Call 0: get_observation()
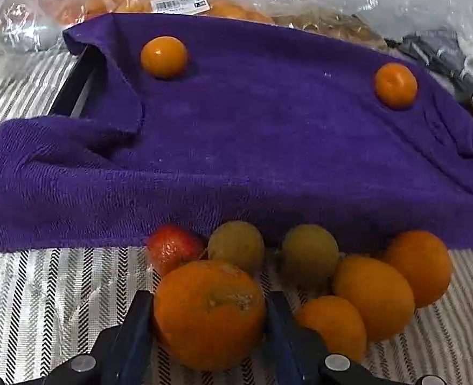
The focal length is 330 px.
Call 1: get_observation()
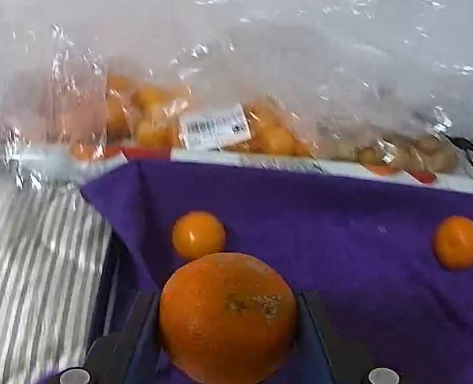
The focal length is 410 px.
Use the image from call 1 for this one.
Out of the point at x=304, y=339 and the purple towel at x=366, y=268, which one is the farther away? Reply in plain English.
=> I'd go with the purple towel at x=366, y=268.
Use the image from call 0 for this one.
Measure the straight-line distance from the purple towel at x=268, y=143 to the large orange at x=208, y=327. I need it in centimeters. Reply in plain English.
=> About 13.1 centimeters apart.
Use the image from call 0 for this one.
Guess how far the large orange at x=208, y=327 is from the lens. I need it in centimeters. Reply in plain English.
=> Close to 9.5 centimeters.
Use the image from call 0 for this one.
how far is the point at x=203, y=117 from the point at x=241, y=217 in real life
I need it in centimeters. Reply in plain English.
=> Close to 9.7 centimeters.
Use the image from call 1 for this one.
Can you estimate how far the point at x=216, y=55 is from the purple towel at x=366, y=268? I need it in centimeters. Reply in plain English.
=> roughly 22.1 centimeters
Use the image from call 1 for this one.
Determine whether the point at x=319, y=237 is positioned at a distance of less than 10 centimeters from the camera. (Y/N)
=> N
